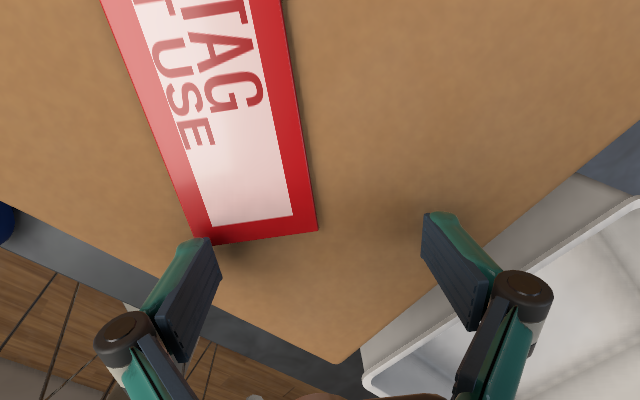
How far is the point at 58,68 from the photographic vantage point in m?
0.11

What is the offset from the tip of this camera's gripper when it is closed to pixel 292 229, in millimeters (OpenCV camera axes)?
(-13, -7, 3)

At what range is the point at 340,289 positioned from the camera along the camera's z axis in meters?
0.16

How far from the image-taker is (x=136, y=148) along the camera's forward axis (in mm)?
121

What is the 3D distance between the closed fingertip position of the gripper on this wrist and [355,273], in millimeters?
35

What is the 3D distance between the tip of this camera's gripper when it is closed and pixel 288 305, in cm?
5.2

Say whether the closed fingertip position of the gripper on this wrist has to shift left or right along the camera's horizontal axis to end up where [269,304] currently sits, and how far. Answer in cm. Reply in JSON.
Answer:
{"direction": "left", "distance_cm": 2.8}

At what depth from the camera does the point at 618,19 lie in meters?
0.11

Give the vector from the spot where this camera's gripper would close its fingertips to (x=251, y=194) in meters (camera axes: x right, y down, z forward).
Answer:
(-0.030, -0.024, -0.006)

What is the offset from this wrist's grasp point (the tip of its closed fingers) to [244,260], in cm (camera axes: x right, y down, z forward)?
(-3.9, 1.0, 1.5)

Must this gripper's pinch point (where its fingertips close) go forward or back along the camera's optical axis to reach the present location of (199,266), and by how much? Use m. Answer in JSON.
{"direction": "back", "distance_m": 0.019}

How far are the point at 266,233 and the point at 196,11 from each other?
3.60 inches

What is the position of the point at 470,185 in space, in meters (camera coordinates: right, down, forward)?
(0.072, -0.007, 0.136)

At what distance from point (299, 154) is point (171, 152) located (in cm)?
5.3

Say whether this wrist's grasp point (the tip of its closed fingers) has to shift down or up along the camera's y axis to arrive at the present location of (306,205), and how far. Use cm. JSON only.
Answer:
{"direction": "up", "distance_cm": 1.9}

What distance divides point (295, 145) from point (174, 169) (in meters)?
0.05

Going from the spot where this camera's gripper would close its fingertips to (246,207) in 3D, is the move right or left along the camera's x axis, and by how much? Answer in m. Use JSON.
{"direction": "left", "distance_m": 0.033}

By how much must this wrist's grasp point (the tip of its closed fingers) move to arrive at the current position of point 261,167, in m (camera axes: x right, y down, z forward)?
(-0.025, -0.035, -0.011)

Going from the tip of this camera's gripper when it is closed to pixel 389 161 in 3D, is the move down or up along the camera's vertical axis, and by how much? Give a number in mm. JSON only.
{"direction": "up", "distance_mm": 39}

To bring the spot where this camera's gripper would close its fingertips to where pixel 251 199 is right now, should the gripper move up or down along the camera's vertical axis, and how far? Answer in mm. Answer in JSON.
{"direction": "up", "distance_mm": 22}
